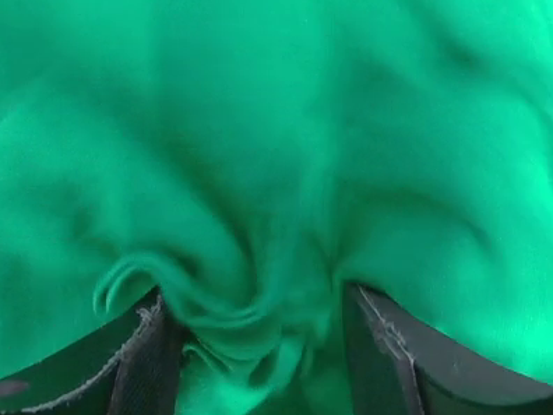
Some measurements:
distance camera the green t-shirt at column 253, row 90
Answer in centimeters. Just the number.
13.6
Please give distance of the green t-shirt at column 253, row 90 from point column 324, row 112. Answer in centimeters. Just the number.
1.9
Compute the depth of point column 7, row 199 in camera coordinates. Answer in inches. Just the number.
5.2
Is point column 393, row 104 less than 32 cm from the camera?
Yep
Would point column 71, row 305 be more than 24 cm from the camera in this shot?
Nope
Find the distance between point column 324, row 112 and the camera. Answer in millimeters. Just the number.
139
